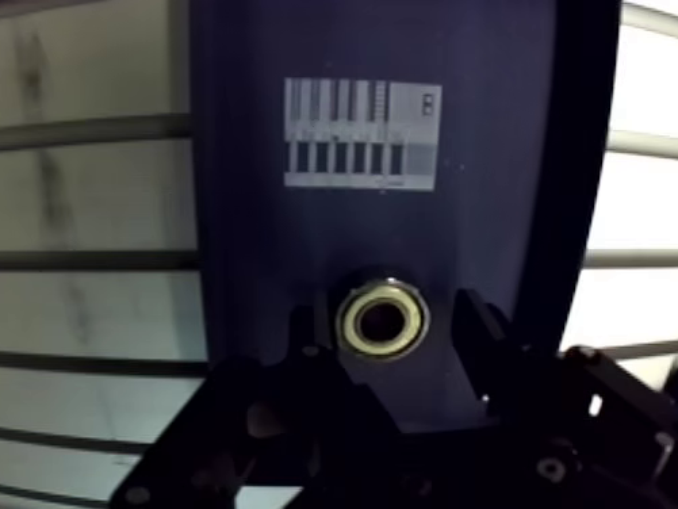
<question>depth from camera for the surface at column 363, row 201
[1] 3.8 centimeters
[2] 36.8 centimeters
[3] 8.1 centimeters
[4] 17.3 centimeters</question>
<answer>[4] 17.3 centimeters</answer>
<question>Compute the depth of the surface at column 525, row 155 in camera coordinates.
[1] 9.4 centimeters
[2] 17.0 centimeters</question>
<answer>[2] 17.0 centimeters</answer>
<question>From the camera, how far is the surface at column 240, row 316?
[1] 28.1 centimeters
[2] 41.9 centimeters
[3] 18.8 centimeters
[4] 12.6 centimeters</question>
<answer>[3] 18.8 centimeters</answer>
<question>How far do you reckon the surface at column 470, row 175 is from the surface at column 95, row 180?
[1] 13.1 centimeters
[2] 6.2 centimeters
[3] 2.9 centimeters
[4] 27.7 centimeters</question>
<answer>[1] 13.1 centimeters</answer>
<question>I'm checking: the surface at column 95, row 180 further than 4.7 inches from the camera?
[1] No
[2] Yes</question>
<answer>[2] Yes</answer>
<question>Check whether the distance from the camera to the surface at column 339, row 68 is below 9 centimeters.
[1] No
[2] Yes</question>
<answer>[1] No</answer>
